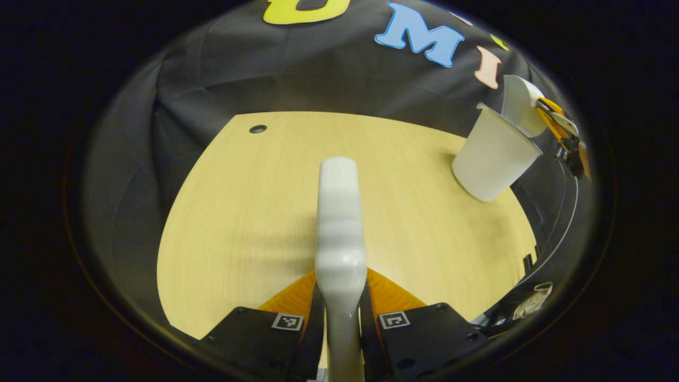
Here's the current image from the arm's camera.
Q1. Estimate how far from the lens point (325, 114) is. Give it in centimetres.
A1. 52.8 centimetres.

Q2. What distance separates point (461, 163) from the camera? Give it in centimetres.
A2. 35.0 centimetres.

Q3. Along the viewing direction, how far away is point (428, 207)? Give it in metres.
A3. 0.301 metres.

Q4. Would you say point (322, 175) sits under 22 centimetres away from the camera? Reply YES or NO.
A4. YES.

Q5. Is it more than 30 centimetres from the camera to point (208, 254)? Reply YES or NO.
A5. NO.

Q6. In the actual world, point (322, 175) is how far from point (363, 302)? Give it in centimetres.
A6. 11.7 centimetres.

